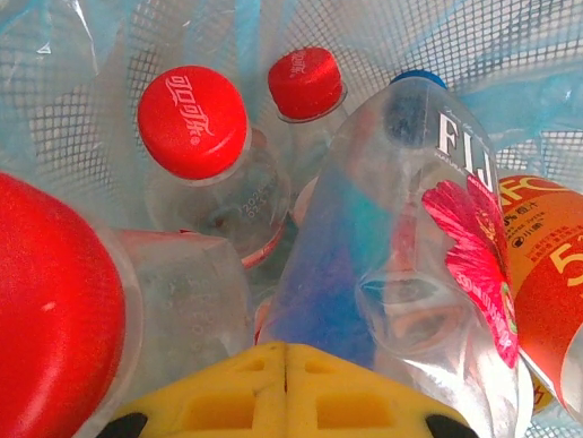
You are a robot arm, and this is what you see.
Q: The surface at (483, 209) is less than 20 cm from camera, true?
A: Yep
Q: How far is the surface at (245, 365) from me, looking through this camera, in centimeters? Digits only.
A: 8.1
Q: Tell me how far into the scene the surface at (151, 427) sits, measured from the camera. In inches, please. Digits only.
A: 2.4
